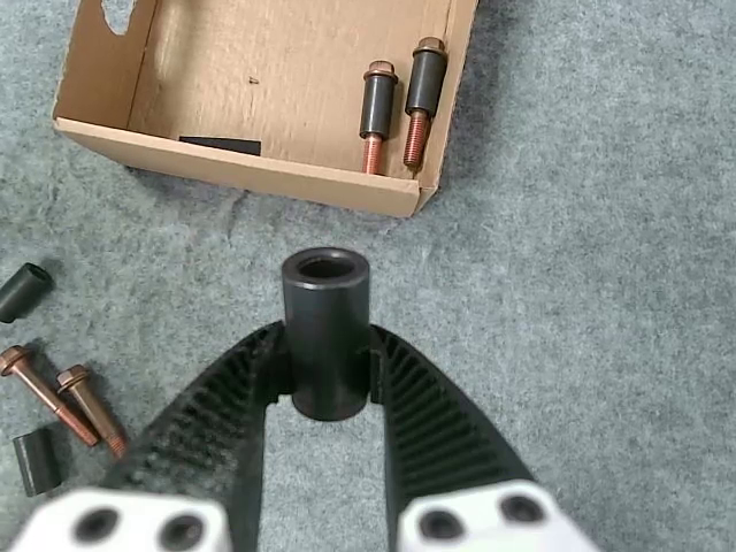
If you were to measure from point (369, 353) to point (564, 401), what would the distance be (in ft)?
0.711

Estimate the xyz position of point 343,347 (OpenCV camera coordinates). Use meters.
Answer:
(-0.004, 0.019, 0.124)

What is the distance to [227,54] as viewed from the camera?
33.1 centimetres

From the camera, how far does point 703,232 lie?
310mm

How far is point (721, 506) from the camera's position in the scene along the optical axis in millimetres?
297

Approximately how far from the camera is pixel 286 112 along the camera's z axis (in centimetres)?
32.5

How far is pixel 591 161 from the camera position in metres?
0.316

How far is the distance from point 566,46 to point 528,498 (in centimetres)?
31.4

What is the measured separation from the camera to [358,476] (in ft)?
0.993

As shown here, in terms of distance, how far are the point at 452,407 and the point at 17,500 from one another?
1.061 ft

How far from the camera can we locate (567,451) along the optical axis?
0.302 metres

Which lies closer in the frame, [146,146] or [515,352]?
[146,146]

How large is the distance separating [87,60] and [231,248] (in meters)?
0.126

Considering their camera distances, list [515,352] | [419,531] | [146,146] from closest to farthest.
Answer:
[419,531] < [146,146] < [515,352]

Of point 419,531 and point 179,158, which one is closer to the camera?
point 419,531

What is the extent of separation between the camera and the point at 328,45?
1.075ft

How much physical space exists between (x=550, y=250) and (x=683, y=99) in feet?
0.407

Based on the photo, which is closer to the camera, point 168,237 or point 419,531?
point 419,531

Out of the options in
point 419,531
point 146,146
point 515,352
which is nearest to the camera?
point 419,531

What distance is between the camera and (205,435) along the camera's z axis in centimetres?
9.5

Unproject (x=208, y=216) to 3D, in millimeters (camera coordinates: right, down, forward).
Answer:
(-93, -32, 319)

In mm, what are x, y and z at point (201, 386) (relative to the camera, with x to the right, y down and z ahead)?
(-32, 24, 107)

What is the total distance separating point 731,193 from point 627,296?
3.50 inches
